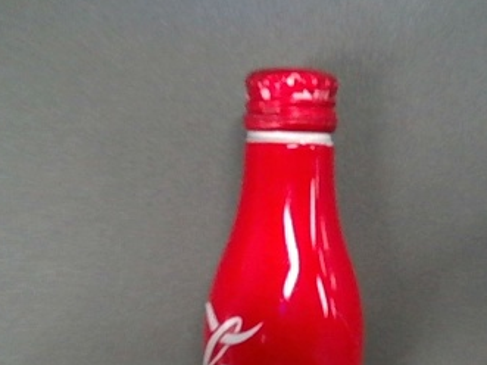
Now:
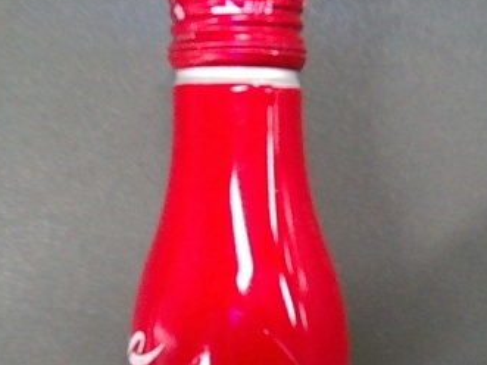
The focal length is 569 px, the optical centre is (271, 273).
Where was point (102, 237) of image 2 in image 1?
[165, 251]
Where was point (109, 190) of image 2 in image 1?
[172, 214]
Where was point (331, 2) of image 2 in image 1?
[345, 75]
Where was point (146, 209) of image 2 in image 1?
[200, 229]
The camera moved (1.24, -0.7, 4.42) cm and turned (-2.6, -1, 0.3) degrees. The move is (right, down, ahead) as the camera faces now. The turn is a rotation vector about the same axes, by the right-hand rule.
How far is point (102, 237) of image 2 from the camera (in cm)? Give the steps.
In image 1: (165, 251)
Lens distortion: small
Without the rotation = (165, 251) rotated by (2.6, 1, -0.3) degrees = (175, 226)
Shift in x = 175 - 102 = 73 px
Pixels from centre = 175 - 271 = -96 px
Depth = (focal length * move right - pixels from centre * move ahead) / shift = (569 * 1.24 - (-96) * 4.42) / 73 = (705.56 - (-424.32)) / 73 = 1129.88 / 73 = 15.5 cm
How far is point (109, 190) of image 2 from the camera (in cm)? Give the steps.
In image 1: (172, 214)
Lens distortion: small
Without the rotation = (172, 214) rotated by (2.6, 1, -0.3) degrees = (181, 188)
Shift in x = 181 - 109 = 72 px
Pixels from centre = 181 - 271 = -90 px
Depth = (focal length * move right - pixels from centre * move ahead) / shift = (569 * 1.24 - (-90) * 4.42) / 72 = (705.56 - (-397.8)) / 72 = 1103.36 / 72 = 15.3 cm
